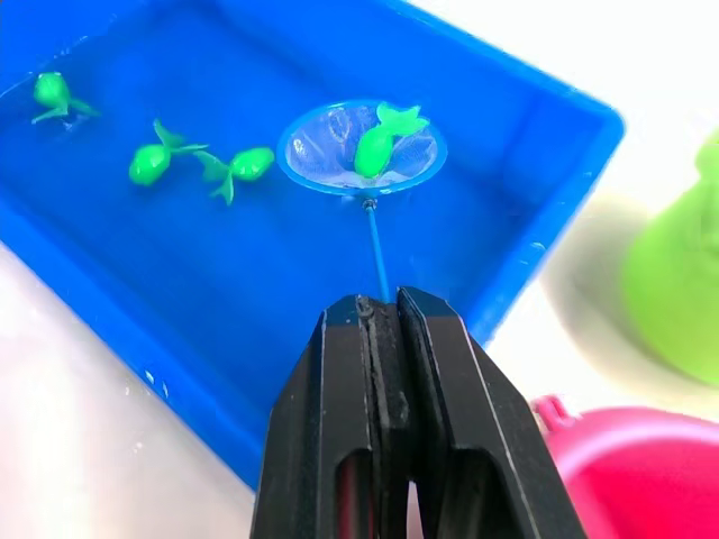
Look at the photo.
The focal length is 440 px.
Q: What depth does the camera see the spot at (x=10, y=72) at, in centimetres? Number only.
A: 22.8
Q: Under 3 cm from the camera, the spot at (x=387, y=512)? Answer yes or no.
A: no
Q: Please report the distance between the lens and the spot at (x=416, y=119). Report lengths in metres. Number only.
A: 0.195
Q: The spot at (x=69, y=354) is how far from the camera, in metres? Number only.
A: 0.186
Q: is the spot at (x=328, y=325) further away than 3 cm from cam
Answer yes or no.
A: yes
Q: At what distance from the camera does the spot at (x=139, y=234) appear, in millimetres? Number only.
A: 207
